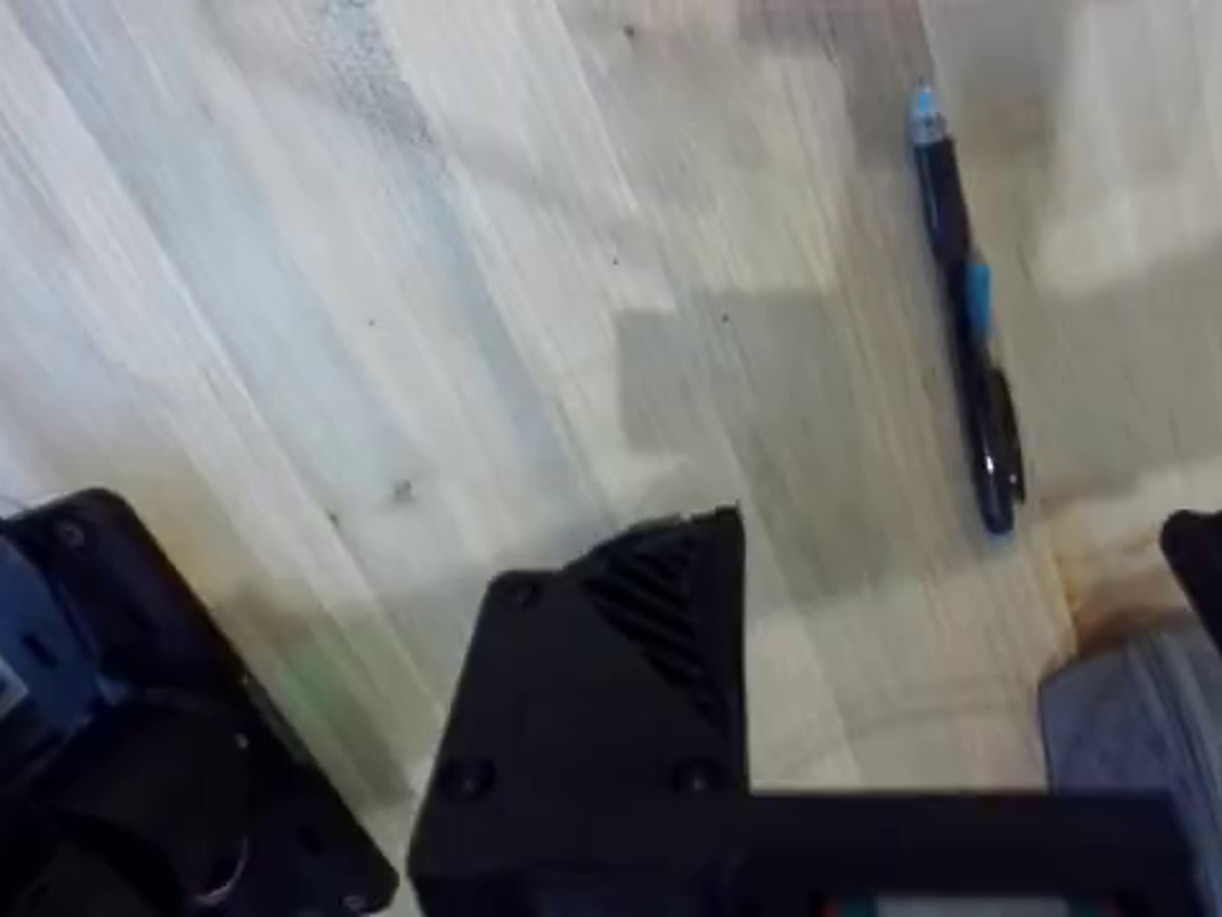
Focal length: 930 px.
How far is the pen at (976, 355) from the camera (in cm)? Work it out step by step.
True size ≈ 14.1 cm
Endpoints: (926, 82), (1009, 530)
Size in pixels = √((1009 - 926)² + (530 - 82)²) = 456 px
Distance = focal length · true size / size in pixels = 930 · 14.1 / 456 = 28.8 cm
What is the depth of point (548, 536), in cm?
31.7
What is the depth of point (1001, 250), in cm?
27.8
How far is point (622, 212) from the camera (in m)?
0.273
